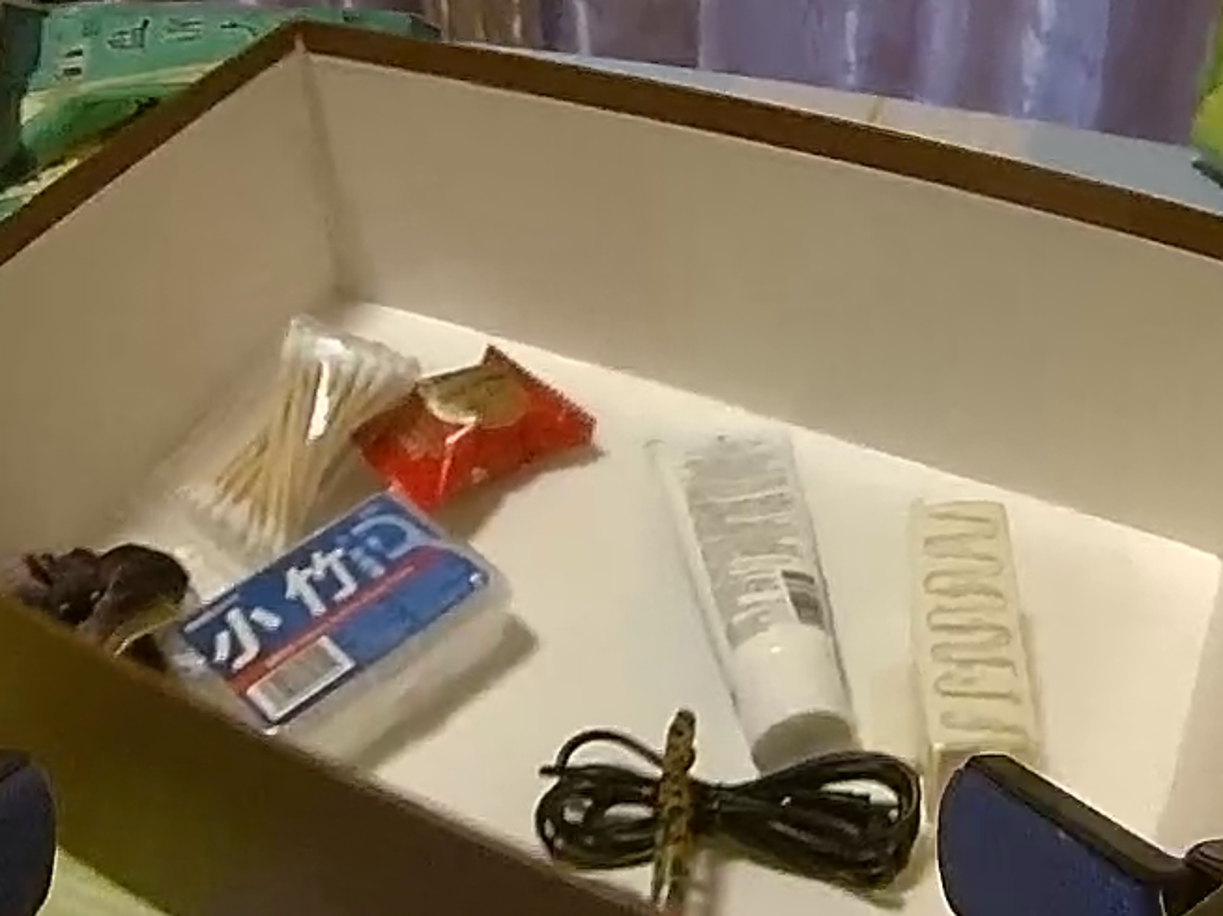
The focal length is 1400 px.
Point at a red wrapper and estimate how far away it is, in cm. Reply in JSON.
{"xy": [485, 417], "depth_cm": 43.4}
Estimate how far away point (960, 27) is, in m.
1.418
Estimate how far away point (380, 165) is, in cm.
48.4
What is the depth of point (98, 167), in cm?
40.6
